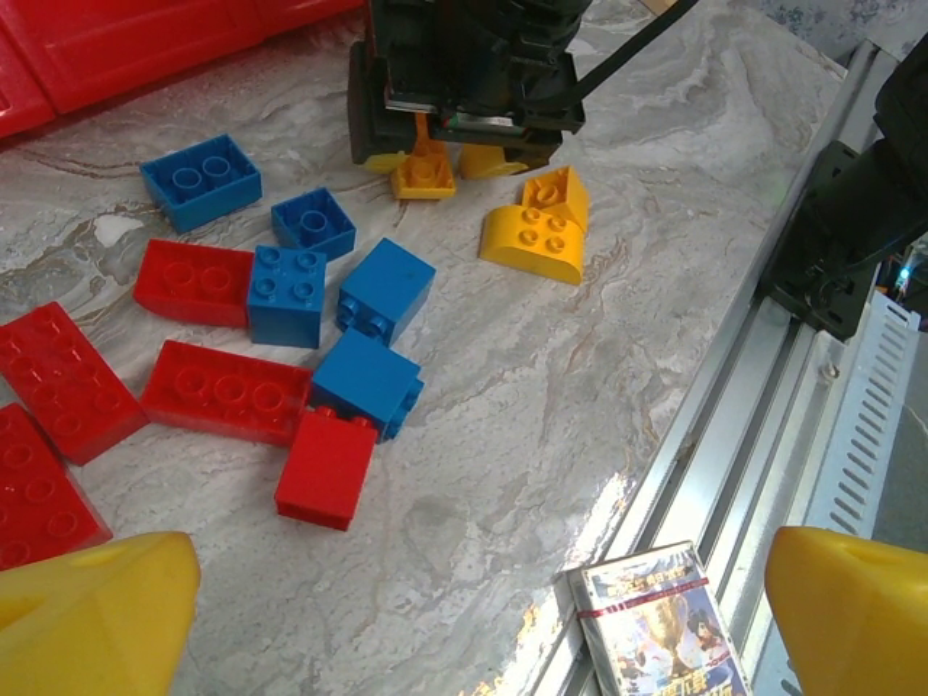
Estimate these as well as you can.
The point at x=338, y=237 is 2.3 cm above the table.
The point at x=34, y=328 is 1.9 cm above the table.
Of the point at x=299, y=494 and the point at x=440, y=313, the point at x=440, y=313 is lower.
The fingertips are 16.9 cm off the table.
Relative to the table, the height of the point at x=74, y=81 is 3.6 cm.
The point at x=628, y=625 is 2.0 cm above the table.
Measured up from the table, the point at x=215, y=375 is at 1.9 cm.
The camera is 26.4 cm above the table.
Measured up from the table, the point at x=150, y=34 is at 4.0 cm.
